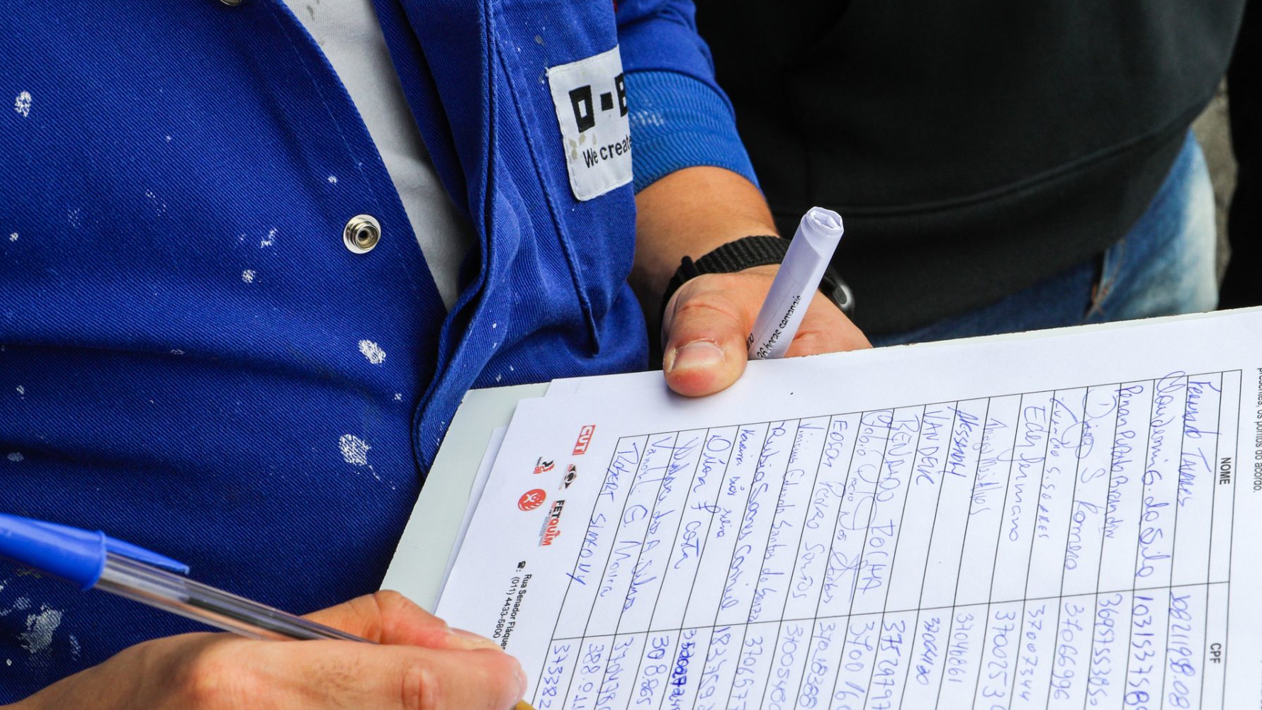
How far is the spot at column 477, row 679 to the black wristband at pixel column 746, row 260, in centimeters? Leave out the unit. 20.9
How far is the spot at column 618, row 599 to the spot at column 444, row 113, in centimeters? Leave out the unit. 14.0
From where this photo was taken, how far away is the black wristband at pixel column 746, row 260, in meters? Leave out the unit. 0.661
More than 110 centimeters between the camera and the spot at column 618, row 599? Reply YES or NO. NO
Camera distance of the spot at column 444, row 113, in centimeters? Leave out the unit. 56.8
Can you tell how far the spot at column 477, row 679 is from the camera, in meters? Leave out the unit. 0.493
